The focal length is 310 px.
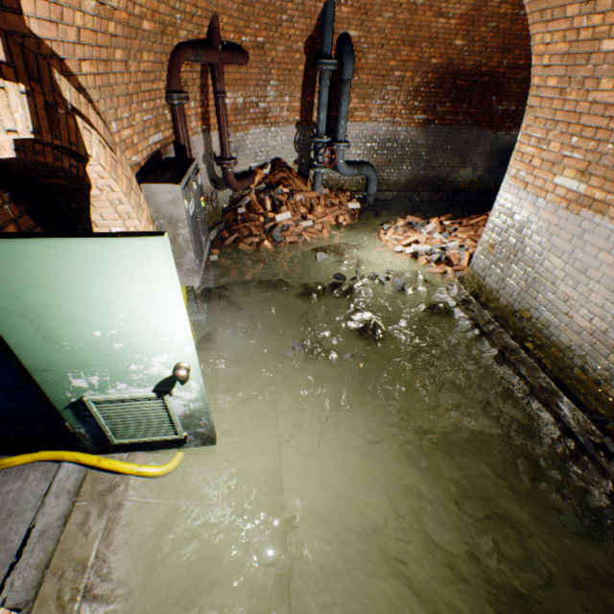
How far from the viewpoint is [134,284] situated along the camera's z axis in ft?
5.78

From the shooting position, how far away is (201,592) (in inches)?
90.0

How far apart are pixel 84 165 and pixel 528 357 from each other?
4.68 meters

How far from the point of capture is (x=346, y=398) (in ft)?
12.4

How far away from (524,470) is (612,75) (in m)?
3.67

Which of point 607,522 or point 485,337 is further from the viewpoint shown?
point 485,337

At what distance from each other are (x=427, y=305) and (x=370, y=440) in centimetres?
237

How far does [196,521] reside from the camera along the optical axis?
8.59 feet

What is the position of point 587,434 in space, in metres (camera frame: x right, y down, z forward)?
(2.77, 1.25, 3.03)

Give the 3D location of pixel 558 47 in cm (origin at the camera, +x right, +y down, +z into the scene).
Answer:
(244, -252, 298)

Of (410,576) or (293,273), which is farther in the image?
(293,273)

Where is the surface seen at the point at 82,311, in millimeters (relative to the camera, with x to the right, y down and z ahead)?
(-1338, 26, 1826)

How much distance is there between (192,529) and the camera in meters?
2.57

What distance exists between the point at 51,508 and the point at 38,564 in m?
0.37

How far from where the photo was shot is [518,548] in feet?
8.65

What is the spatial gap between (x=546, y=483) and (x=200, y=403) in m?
3.33

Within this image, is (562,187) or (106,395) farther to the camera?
(562,187)

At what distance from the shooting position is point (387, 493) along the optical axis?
3062 millimetres

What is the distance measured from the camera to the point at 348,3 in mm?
5500

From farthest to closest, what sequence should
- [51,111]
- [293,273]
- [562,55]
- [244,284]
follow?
[293,273], [244,284], [562,55], [51,111]

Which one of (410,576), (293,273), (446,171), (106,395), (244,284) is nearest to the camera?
(106,395)

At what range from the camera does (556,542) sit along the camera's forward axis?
8.66 ft

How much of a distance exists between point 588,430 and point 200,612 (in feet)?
12.3
